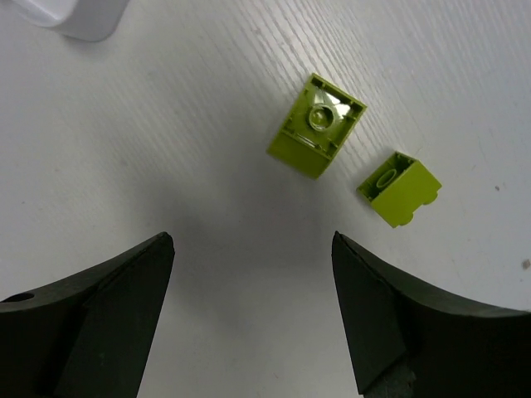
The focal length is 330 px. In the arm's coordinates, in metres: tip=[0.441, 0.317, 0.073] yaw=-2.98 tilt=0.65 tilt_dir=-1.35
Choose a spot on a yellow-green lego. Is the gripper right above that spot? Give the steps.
Yellow-green lego: at (402, 186)
Spot straight below the gripper: (259, 210)
Gap right in the image ≈ 0.073 m
Gap up in the image ≈ 0.024 m
Image right, in the arm's axes = (cos(yaw), sin(yaw)) = (cos(-2.98), sin(-2.98)) = (-0.987, -0.161)
Image up, in the arm's axes = (-sin(yaw), cos(yaw)) = (0.161, -0.987)
Move = gap right * image right + gap up * image up = 0.073 * (-0.987, -0.161) + 0.024 * (0.161, -0.987) = (-0.068, -0.035) m
Target = tip + move = (0.441, 0.317) + (-0.068, -0.035) = (0.373, 0.282) m
Length of the move = sqrt((-0.068)^2 + (-0.035)^2) = 0.076 m
Lined up (within 0.02 m)? 0.076 >= 0.02, so no
